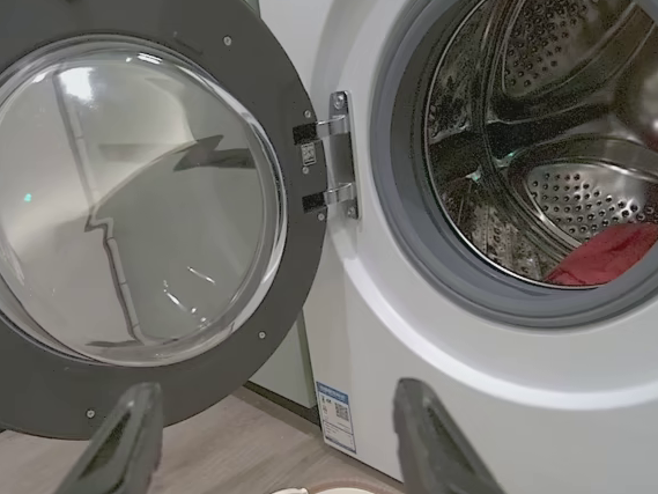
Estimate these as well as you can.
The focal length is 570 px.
lens-to-spot at pixel (204, 87) distance ... 51.0 cm
the spot at pixel (202, 68) to the spot at pixel (52, 228) straight line ... 19.6 cm
the spot at pixel (175, 391) to the spot at pixel (204, 87) dist ... 31.6 cm
distance camera to the spot at pixel (202, 14) ... 52.3 cm
